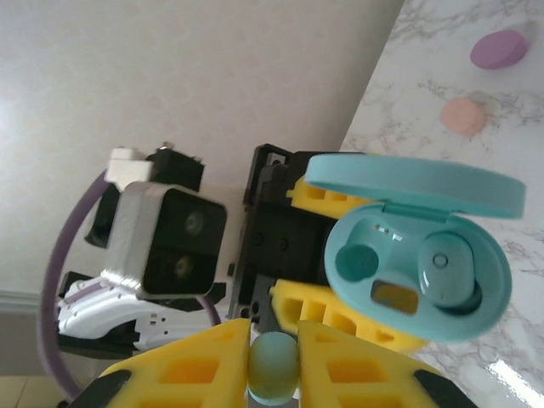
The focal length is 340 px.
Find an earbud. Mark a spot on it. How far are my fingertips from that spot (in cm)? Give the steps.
Where the fingertips would meet: at (273, 334), depth ≈ 9.3 cm
Earbud: at (444, 261), depth ≈ 9.6 cm
Forward = object depth - fingertip depth = 9.6 - 9.3 = 0.3 cm
Right of the fingertips ≈ 4.9 cm
Down from the fingertips ≈ -2.0 cm
Total distance = √(forward² + right² + down²) = √(0.3² + 4.9² + (-2.0)²) = 5.3 cm
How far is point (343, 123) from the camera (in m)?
0.770
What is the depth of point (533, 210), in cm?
35.6
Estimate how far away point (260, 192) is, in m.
0.168
